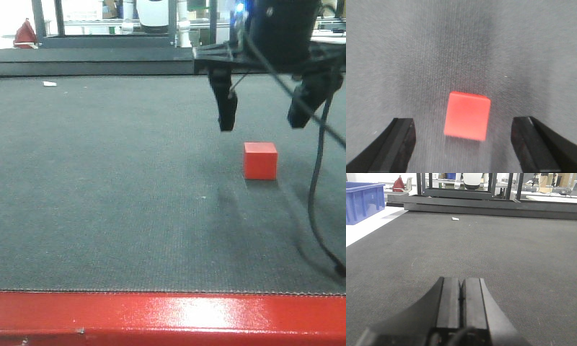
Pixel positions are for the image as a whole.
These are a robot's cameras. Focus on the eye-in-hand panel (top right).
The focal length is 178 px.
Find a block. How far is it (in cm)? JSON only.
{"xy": [467, 115], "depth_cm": 14.8}
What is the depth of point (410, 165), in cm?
17.9
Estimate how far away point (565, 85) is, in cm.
18.3
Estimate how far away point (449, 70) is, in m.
0.18
